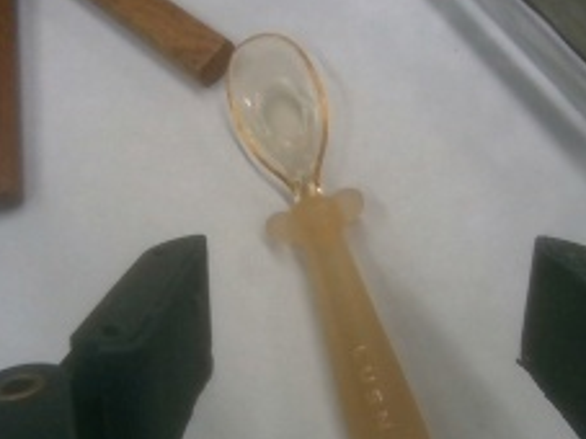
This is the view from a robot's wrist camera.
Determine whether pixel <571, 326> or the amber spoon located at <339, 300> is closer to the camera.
That's pixel <571, 326>.
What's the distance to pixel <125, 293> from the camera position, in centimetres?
Around 8.2 cm.
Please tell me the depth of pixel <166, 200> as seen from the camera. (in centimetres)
Depth: 16.8 cm.
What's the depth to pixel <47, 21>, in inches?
7.8 in or so.
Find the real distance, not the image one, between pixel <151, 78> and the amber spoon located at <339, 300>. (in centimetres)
They're about 9.8 cm apart.
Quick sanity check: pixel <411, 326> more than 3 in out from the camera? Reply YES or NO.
YES
